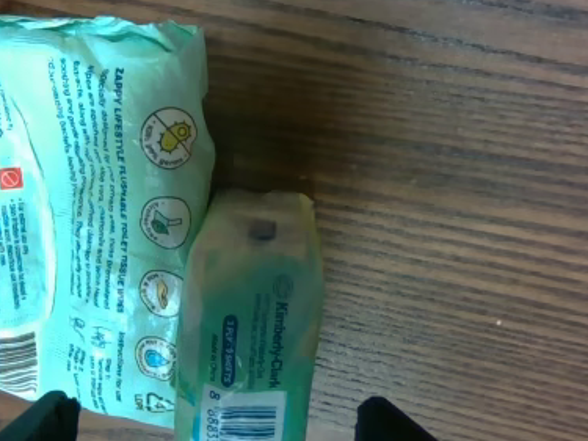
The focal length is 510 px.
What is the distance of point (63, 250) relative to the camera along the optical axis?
124mm

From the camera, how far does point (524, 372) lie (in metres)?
0.148

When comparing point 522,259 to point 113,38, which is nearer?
point 113,38

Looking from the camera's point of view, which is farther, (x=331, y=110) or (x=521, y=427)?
(x=521, y=427)

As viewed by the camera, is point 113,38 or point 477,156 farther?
point 477,156

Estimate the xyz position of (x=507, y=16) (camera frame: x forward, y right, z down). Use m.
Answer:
(0.125, 0.048, -0.047)

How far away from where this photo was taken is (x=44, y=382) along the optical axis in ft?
0.457

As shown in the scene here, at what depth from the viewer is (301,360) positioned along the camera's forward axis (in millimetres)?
95

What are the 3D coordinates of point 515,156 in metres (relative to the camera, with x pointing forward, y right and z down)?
(0.133, 0.054, -0.016)

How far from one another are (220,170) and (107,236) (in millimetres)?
37

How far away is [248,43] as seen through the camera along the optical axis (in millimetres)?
130

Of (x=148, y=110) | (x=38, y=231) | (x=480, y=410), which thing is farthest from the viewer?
(x=480, y=410)

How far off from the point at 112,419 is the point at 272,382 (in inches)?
3.91

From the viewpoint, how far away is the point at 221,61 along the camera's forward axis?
131 mm

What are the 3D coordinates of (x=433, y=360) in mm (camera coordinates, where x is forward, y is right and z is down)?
(149, 39, 40)

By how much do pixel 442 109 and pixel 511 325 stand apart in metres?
0.062

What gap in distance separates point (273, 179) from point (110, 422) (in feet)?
0.335

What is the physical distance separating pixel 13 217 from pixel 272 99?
0.072 meters

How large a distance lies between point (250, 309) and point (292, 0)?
3.11 inches

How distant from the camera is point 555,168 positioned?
0.436ft

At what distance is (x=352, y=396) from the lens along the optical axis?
15.5 centimetres

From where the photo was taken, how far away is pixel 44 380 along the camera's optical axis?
13.9cm

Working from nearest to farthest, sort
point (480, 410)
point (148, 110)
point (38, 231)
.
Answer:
point (148, 110)
point (38, 231)
point (480, 410)
